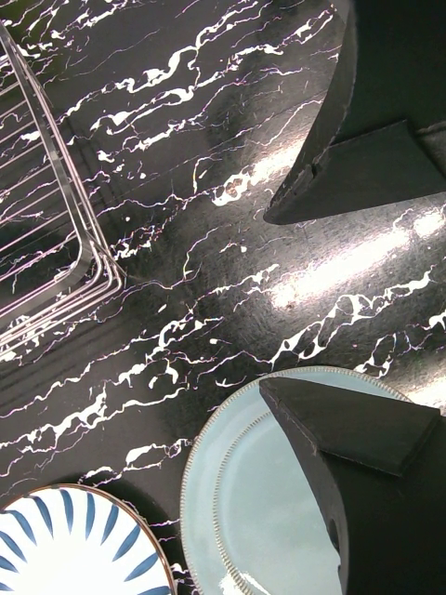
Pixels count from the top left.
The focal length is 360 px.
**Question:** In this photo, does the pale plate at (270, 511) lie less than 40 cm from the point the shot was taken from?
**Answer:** Yes.

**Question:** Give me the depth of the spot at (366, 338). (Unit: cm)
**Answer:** 31 cm.

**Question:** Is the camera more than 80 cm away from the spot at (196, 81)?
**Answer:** No.

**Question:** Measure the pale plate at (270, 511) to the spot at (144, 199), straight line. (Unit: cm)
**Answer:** 31 cm.

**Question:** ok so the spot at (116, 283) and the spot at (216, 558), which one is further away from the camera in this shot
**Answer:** The spot at (116, 283).

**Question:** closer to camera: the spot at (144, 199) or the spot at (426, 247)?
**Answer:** The spot at (426, 247).

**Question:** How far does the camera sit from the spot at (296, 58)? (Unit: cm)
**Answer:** 37 cm.

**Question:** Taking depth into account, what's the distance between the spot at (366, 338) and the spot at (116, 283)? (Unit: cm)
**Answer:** 24 cm.

